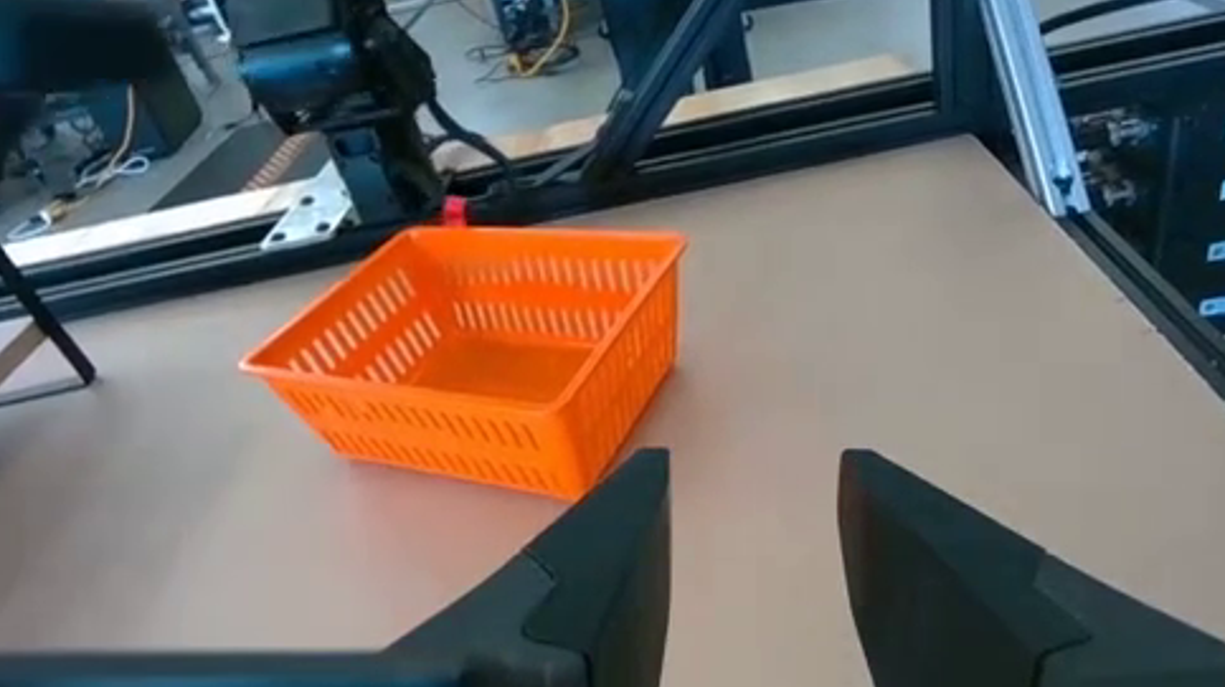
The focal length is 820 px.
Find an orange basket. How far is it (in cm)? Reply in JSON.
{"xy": [475, 361], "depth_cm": 38.8}
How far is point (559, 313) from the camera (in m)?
0.374
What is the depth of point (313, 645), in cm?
27.2
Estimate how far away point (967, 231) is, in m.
0.392
